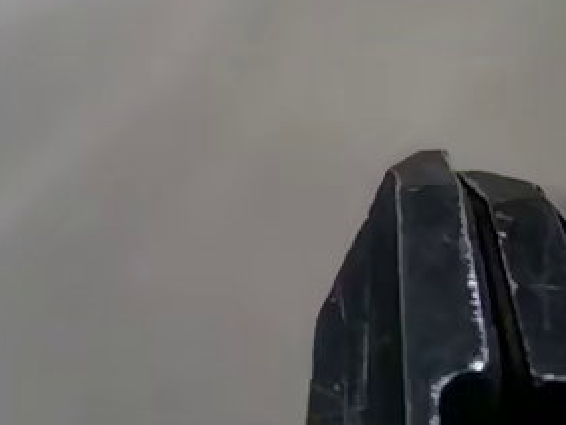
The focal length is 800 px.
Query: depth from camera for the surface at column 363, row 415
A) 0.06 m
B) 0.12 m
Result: A
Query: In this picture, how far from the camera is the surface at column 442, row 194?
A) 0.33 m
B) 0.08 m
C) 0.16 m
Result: B
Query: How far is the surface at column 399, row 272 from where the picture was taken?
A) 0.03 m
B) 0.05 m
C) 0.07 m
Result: C
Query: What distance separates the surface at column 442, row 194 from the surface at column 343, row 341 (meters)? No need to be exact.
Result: 0.02 m
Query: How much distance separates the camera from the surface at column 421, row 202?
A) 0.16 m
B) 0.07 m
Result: B
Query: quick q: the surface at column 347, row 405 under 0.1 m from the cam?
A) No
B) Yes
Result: B
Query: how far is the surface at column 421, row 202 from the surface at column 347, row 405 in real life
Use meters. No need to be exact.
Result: 0.02 m
